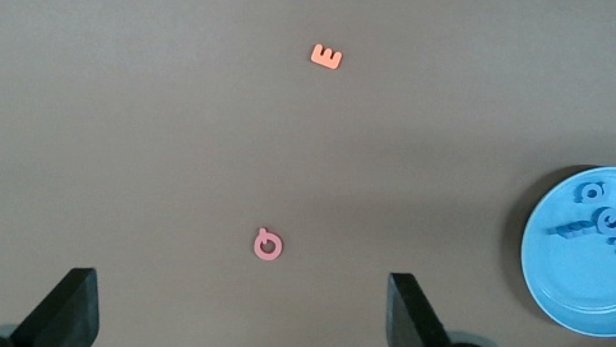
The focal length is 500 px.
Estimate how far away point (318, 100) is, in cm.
57.4
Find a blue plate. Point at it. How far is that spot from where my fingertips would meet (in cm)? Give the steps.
Where the fingertips would meet: at (243, 297), depth ~ 16.4 cm
Blue plate: at (593, 299), depth ~ 58.0 cm
Ahead = object depth - fingertip depth = 58.0 - 16.4 = 41.6 cm
Right of the fingertips ~ 38.9 cm
Down from the fingertips ~ 16.2 cm
Straight-line distance = sqrt(ahead**2 + right**2 + down**2) = sqrt(41.6**2 + 38.9**2 + 16.2**2) = 59.2 cm
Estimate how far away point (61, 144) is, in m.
0.582
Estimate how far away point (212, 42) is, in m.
0.572
